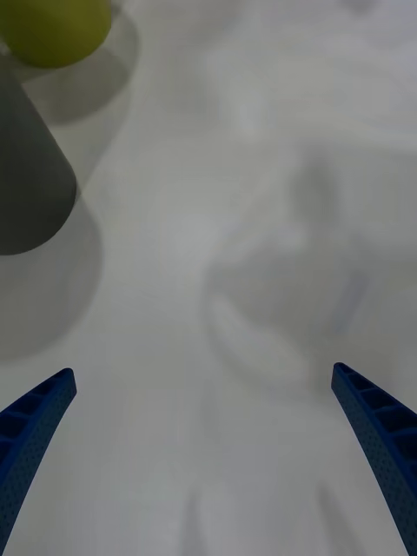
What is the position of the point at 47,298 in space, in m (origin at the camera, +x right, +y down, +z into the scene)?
(-0.182, 0.021, 0.387)

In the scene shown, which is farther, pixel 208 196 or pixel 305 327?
pixel 208 196

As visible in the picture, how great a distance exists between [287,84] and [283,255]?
232 mm

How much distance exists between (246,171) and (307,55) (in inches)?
7.49

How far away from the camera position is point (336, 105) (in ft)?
1.390

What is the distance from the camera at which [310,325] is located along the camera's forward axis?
1.179ft

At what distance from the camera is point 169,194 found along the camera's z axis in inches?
16.11

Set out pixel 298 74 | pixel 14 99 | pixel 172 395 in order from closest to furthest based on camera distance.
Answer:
1. pixel 14 99
2. pixel 172 395
3. pixel 298 74

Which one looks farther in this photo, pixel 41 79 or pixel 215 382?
pixel 41 79

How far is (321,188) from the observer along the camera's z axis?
0.397m

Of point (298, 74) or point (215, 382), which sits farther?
point (298, 74)

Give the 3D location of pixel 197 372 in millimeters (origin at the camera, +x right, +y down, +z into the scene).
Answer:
(-10, 96, 355)

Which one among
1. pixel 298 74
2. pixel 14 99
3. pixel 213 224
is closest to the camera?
pixel 14 99

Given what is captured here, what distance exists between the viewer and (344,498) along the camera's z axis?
1.042 ft

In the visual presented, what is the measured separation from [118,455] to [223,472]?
0.348 feet

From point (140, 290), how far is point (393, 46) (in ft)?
1.479

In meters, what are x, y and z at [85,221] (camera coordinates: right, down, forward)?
(-0.146, -0.070, 0.408)

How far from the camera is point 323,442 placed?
330 millimetres

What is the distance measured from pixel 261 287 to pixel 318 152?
182 mm

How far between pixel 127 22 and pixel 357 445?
1.997 ft

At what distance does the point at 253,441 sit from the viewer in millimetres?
335

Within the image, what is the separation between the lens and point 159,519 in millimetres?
324

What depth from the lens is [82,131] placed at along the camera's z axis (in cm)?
44.1
